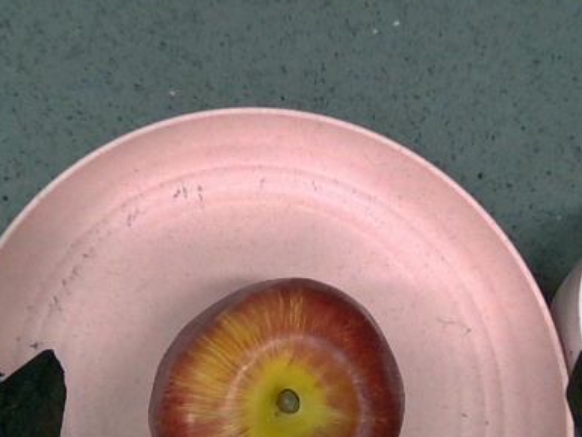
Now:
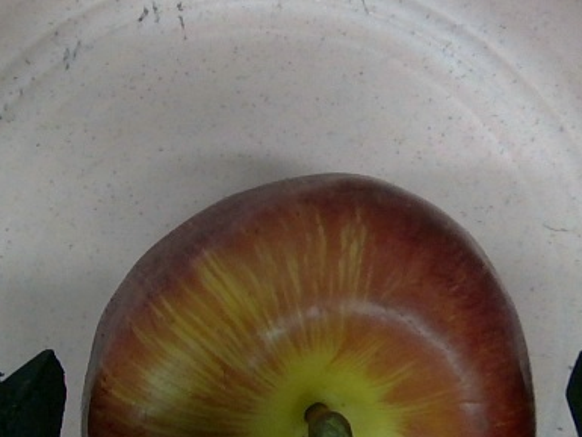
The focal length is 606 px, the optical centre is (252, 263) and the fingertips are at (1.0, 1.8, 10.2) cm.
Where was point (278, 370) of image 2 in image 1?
[261, 368]
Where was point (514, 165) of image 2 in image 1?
[415, 282]
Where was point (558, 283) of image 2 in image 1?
[451, 357]
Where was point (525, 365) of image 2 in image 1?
[392, 370]
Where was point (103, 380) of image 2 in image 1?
[171, 379]
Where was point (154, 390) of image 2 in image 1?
[199, 378]
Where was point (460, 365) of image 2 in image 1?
[351, 364]
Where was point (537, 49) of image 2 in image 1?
[421, 210]
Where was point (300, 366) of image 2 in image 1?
[272, 367]
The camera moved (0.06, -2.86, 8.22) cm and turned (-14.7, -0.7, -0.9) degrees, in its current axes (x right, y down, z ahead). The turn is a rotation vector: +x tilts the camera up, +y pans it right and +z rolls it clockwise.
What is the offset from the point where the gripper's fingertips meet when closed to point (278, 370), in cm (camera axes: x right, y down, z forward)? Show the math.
Same point in image 1: (261, 368)
Lens distortion: small
Corrected for the turn = (261, 368) rotated by (14.7, 0.7, 0.9) degrees = (268, 212)
Parallax in y = 212 - 370 = -158 px
Pixels from centre = 212 - 263 = -51 px
Depth = (focal length × move down - pixels from centre × move ahead) / parallax = (606 × (-2.86) - (-51) × 8.22) / (-158) = (-1733.16 - (-419.22)) / (-158) = -1313.94 / (-158) = 8.3 cm
Right of the camera = (x - centre x) × depth / focal length = (278 - 252) × 8.3 / 606 = 0.4 cm
Down from the camera = (y - centre y) × depth / focal length = (370 - 263) × 8.3 / 606 = 1.5 cm
Offset = (right, down, depth) - fingertips = (0.4, 1.5, 8.3) - (1.0, 1.8, 10.2) = (-0.6, -0.3, -1.9) cm
Between the fingers? maybe
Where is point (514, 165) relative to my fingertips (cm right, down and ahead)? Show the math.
Same point in image 1: (415, 282)
Lens distortion: small
Corrected for the turn = (415, 282) rotated by (14.7, 0.7, 0.9) degrees = (428, 127)
Parallax in x = 428 - 514 = -86 px
Pixels from centre = 428 - 252 = 176 px
Depth = (focal length × move right - pixels from centre × move ahead) / parallax = (606 × 0.06 - 176 × 8.22) / (-86) = (36.36 - 1446.72) / (-86) = -1410.36 / (-86) = 16.4 cm
Right of the camera = (x - centre x) × depth / focal length = (514 - 252) × 16.4 / 606 = 7.1 cm
Down from the camera = (y - centre y) × depth / focal length = (165 - 263) × 16.4 / 606 = -2.7 cm
Offset = (right, down, depth) - fingertips = (7.1, -2.7, 16.4) - (1.0, 1.8, 10.2) = (6.1, -4.5, 6.2) cm
Between the fingers? no
